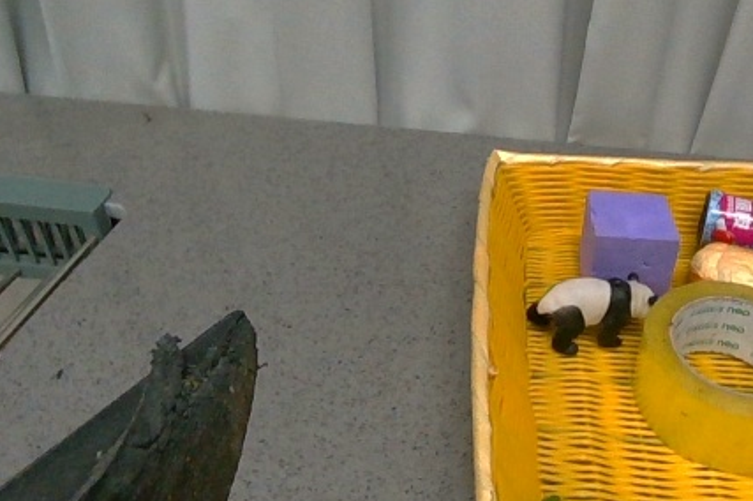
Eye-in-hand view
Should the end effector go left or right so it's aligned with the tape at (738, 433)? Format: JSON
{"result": "right"}
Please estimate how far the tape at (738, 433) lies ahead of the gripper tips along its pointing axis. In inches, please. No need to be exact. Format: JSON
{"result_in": 7}
